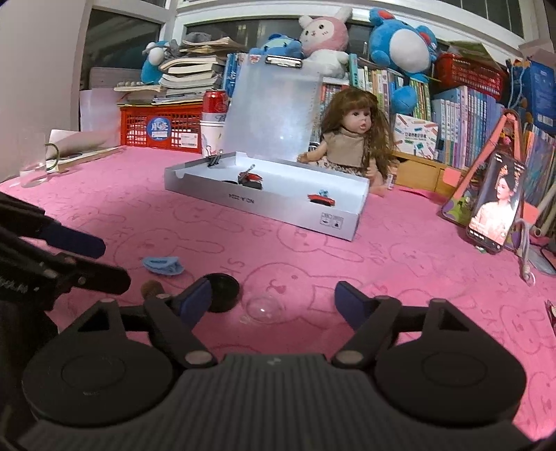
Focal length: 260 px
Q1. Nearer to camera: the spot at pixel <217, 149>, or the spot at pixel <308, 209>?
A1. spot at pixel <308, 209>

Q2. How far away does the spot at pixel <204, 206> sit from the point where this was shot in inches? Just the number.
A2. 13.5

Q3. Now determine: the spot at pixel <262, 226> or the spot at pixel <324, 348>, which is farther from the camera?
A3. spot at pixel <262, 226>

Q4. Is the spot at pixel <86, 298> at less than 2.7 inches from the camera? (Y/N)
A4. N

